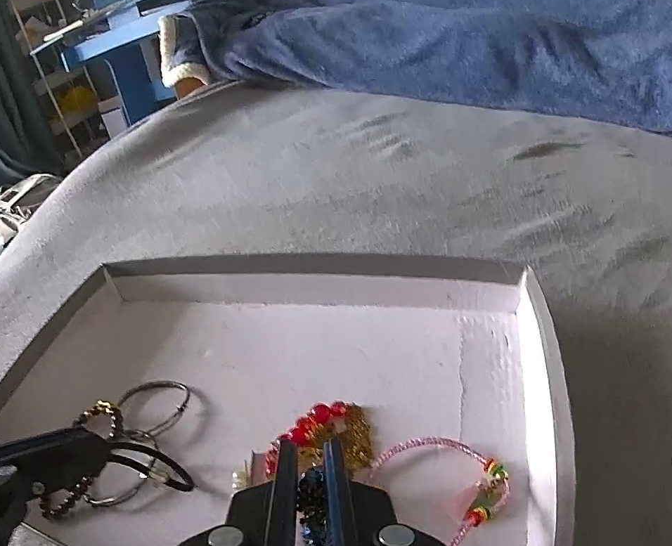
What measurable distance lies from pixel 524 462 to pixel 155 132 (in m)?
0.671

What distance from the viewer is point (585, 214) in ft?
1.101

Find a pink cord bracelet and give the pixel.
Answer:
[453, 459]

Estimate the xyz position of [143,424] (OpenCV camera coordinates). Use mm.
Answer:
(-105, 79, 207)

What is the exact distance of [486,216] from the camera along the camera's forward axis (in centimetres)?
34.2

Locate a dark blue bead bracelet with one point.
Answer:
(312, 508)

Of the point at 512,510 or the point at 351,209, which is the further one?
the point at 351,209

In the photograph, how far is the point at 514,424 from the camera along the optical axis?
17.9 cm

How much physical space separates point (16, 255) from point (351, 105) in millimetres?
546

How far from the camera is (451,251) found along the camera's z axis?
1.013ft

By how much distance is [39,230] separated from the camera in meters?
0.450

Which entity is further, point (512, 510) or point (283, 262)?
point (283, 262)

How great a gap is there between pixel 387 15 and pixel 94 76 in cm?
165.1

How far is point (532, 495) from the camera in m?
0.146

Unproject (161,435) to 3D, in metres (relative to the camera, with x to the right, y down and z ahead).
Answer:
(-0.091, 0.082, 0.200)

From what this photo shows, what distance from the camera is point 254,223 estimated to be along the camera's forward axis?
37.8cm

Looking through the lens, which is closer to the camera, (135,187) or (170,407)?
(170,407)

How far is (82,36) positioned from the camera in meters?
1.231

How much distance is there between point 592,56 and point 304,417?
814 mm
